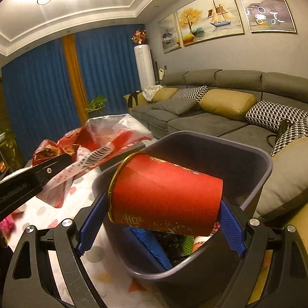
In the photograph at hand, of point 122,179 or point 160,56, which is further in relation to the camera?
point 160,56

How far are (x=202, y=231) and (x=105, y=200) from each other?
7.9cm

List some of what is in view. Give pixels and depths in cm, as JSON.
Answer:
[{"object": "open grey trash bin", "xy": [251, 152], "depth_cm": 18.9}, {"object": "red paper cup", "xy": [166, 201], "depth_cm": 10.1}]

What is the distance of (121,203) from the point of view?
103 millimetres

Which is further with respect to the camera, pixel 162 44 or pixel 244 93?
pixel 162 44

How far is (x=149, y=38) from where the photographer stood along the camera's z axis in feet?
8.86

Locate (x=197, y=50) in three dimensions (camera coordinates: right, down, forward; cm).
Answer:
(66.4, -163.6, 181.0)

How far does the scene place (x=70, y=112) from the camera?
8.896ft

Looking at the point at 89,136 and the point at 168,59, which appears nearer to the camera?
the point at 89,136

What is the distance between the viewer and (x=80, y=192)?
30.2 centimetres

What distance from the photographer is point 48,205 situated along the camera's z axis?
272 millimetres

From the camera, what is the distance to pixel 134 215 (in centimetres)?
10.3

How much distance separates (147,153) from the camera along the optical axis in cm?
30.8

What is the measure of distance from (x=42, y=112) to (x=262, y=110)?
143.13 inches

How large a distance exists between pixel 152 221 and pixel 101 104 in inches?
57.18

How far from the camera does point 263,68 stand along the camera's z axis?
1070mm

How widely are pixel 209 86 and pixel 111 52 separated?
237.0 centimetres

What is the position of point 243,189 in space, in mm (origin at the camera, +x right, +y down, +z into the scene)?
(159, 64, 221)
